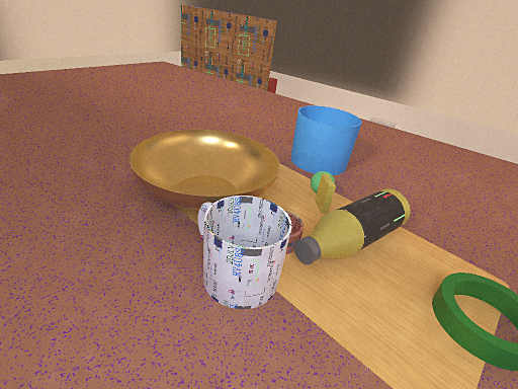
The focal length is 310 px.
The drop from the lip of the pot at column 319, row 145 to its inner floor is 9.4 cm.
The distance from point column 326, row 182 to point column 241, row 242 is 16.6 cm.
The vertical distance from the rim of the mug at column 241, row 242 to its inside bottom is 7.6 cm.
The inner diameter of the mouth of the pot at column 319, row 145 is 11.5 cm.
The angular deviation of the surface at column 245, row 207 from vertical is 0 degrees.
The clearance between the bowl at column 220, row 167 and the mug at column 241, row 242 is 1.6 cm.
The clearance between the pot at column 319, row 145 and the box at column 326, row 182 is 9.3 cm.
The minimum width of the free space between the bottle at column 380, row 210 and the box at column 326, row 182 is 3.2 cm.
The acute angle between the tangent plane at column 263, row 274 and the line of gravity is 1 degree.
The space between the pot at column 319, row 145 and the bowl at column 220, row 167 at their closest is 9.7 cm.
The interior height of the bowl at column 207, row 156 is 5.8 cm.
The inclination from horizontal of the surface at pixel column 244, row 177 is 32 degrees.
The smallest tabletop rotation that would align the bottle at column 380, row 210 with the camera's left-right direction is 38 degrees.
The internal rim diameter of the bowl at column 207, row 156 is 20.8 cm.
